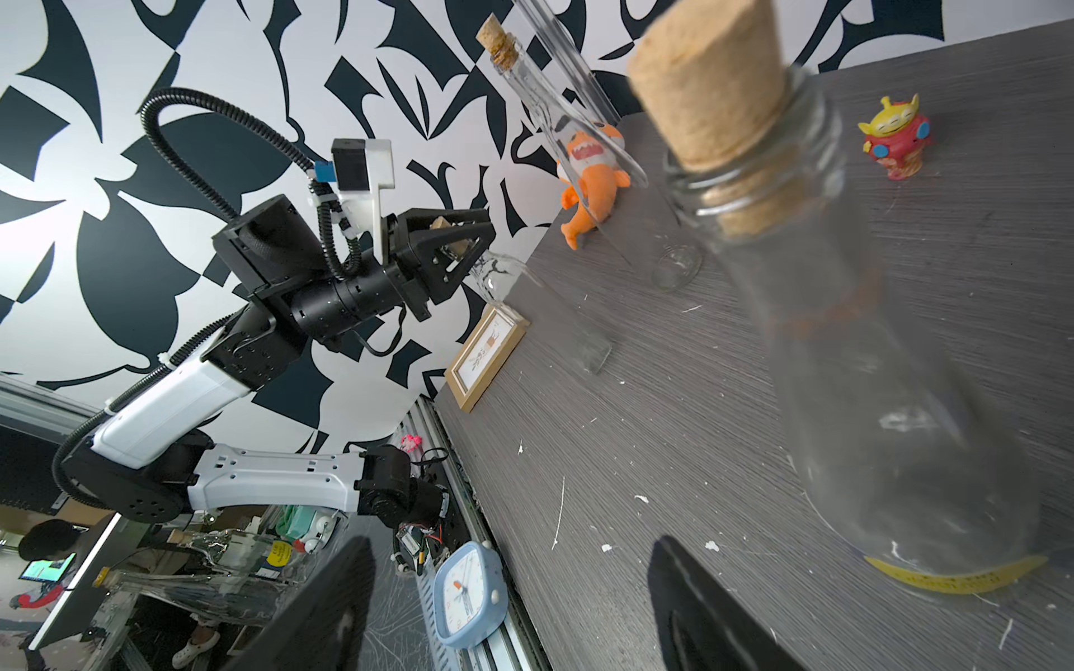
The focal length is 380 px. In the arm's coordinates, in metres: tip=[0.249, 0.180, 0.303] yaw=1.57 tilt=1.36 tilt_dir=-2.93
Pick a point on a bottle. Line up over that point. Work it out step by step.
Bottle: at (777, 185)
Spot straight below the gripper: below the picture
Gap right in the picture ≈ 0.084 m
Gap up in the picture ≈ 0.030 m
Picture right, in the arm's axes = (cos(yaw), sin(yaw)) = (cos(1.57), sin(1.57)) = (0.001, 1.000)
Picture up, in the arm's axes = (-sin(yaw), cos(yaw)) = (-1.000, 0.001)
Move = gap right · picture right + gap up · picture up = 0.084 · (0.001, 1.000) + 0.030 · (-1.000, 0.001) = (-0.030, 0.084) m
New position = tip + move = (0.249, 0.180) + (-0.030, 0.084) = (0.219, 0.264) m
Distance to move = √((-0.030)² + 0.084²) = 0.089 m
Lined up already (within 0.02 m)? 0.089 ≥ 0.02, so no
